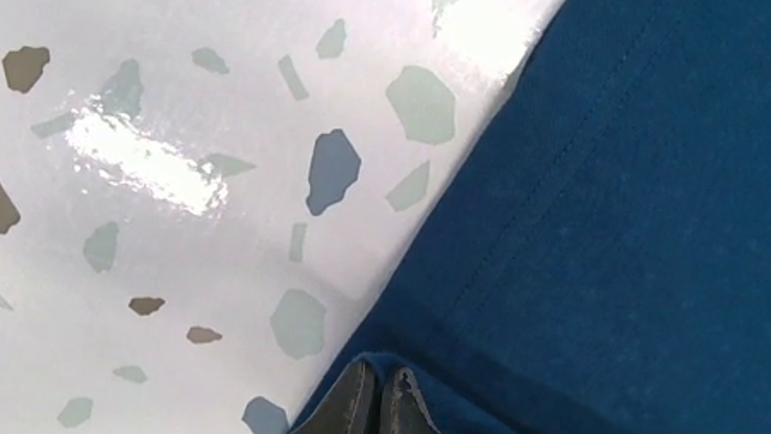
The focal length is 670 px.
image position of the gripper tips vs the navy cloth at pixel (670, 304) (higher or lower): lower
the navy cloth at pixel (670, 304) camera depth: 19 centimetres
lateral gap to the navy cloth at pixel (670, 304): right: 8 centimetres
